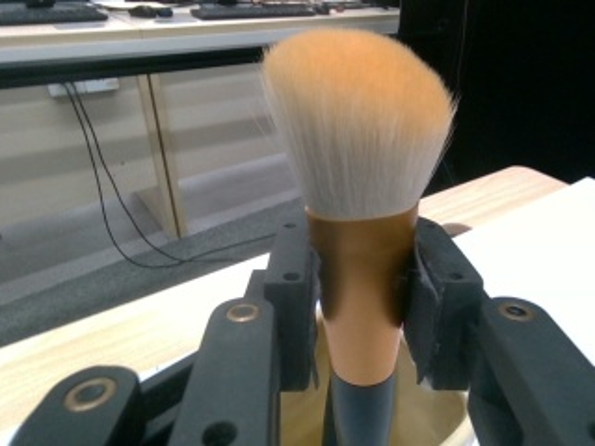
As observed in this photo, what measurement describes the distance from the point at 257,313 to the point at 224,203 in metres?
1.72

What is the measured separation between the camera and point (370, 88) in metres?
0.07

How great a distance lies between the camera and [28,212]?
3.993 feet

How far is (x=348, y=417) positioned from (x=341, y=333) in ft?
0.12

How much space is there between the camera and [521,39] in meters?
1.09

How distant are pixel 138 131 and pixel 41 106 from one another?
0.26 meters

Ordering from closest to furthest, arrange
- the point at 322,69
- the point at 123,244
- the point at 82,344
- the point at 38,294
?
1. the point at 322,69
2. the point at 82,344
3. the point at 38,294
4. the point at 123,244

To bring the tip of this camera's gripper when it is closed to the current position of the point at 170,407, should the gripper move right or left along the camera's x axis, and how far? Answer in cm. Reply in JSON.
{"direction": "left", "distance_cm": 3.7}

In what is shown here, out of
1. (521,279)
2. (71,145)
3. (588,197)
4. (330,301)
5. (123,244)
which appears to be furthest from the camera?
(123,244)

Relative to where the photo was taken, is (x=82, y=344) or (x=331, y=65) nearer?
(x=331, y=65)

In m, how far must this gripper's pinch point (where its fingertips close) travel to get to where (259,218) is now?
1.59

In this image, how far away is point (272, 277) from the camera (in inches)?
3.13

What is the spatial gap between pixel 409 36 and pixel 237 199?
3.162ft

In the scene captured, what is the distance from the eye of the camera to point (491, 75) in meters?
1.21

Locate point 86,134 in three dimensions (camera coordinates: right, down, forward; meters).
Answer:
(-0.609, -0.256, 1.196)

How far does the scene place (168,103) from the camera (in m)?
1.31

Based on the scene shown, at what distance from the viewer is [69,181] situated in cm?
123.5

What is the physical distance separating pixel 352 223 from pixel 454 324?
0.03 metres

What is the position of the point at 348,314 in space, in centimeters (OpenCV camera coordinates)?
(1.2, 2.2, 9.5)

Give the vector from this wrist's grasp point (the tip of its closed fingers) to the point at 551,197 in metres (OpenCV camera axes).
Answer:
(0.312, -0.040, 0.389)

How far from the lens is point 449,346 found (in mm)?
77

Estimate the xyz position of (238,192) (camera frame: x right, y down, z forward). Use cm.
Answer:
(-26.1, -13.8, 183.7)

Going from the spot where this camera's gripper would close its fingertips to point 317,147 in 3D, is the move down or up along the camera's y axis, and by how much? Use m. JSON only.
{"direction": "up", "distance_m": 0.022}

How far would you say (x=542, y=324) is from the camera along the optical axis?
66mm

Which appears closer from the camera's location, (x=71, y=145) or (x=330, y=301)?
(x=330, y=301)

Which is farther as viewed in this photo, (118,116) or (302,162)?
(118,116)

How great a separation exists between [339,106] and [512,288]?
35.5 cm
